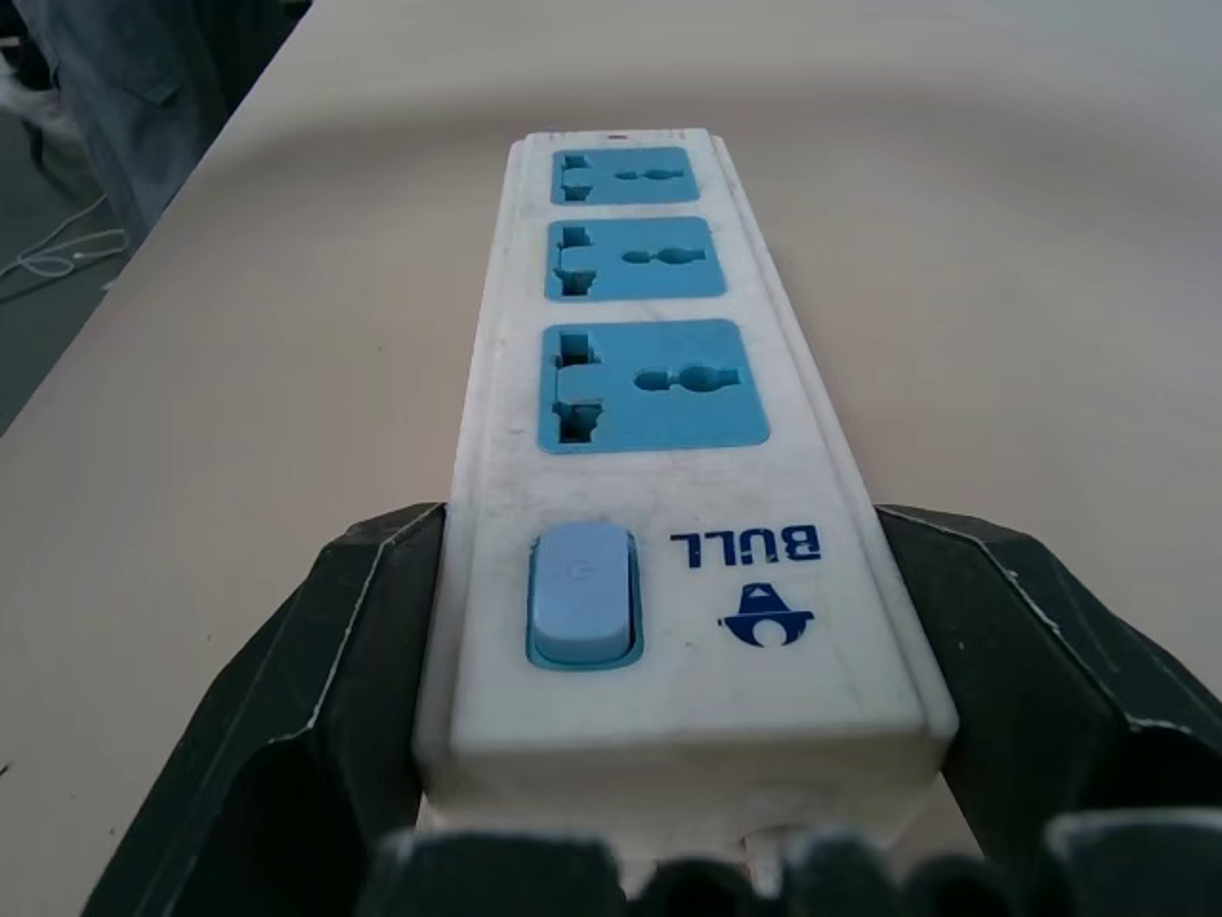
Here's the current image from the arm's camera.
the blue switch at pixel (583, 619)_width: 1.1 cm
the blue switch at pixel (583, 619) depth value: 7.7 cm
